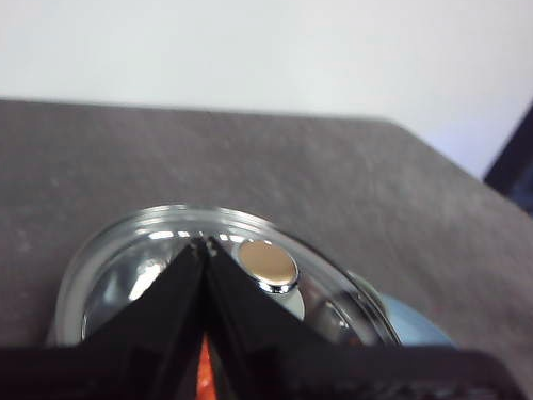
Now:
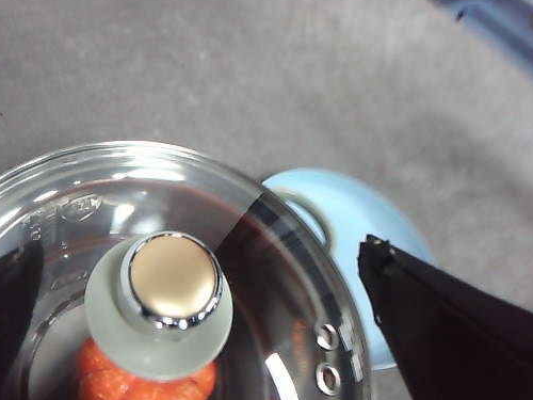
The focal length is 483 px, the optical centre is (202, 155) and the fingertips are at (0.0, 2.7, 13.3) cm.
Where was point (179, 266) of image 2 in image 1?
[270, 259]
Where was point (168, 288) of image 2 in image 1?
[264, 270]
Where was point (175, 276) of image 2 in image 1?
[268, 264]
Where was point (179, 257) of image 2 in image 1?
[269, 254]
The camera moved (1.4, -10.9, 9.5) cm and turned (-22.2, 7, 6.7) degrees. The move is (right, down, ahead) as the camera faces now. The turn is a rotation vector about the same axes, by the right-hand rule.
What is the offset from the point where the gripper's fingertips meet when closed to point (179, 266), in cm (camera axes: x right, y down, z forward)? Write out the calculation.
Same point in image 1: (270, 259)
Lens distortion: small
With the camera's turn undone = (270, 259) rotated by (22.2, -7, -6.7) degrees = (210, 64)
Shift in y = 64 − 266 = -202 px
Pixels from centre = 64 − 155 = -91 px
Depth = (focal length × move down − pixels from centre × move ahead) / shift = (483 × (-10.9) − (-91) × 9.5) / (-202) = (-5264.7 − (-864.5)) / (-202) = -4400.2 / (-202) = 21.8 cm
Right of the camera = (x − centre x) × depth / focal length = (179 − 202) × 21.8 / 483 = -1.0 cm
Down from the camera = (y − centre y) × depth / focal length = (266 − 155) × 21.8 / 483 = 5.0 cm
Offset = (right, down, depth) − fingertips = (-1.0, 5.0, 21.8) − (0.0, 2.7, 13.3) = (-1.0, 2.3, 8.5) cm
Would closing now pinch that exact spot? no
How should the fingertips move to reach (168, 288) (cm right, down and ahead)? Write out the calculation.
Same point in image 1: (264, 270)
Lens distortion: small
With the camera's turn undone = (264, 270) rotated by (22.2, -7, -6.7) degrees = (205, 76)
Shift in y = 76 − 288 = -212 px
Pixels from centre = 76 − 155 = -79 px
Depth = (focal length × move down − pixels from centre × move ahead) / shift = (483 × (-10.9) − (-79) × 9.5) / (-212) = (-5264.7 − (-750.5)) / (-212) = -4514.2 / (-212) = 21.3 cm
Right of the camera = (x − centre x) × depth / focal length = (168 − 202) × 21.3 / 483 = -1.5 cm
Down from the camera = (y − centre y) × depth / focal length = (288 − 155) × 21.3 / 483 = 5.9 cm
Offset = (right, down, depth) − fingertips = (-1.5, 5.9, 21.3) − (0.0, 2.7, 13.3) = (-1.5, 3.2, 8.0) cm
Would closing now pinch that exact spot? no
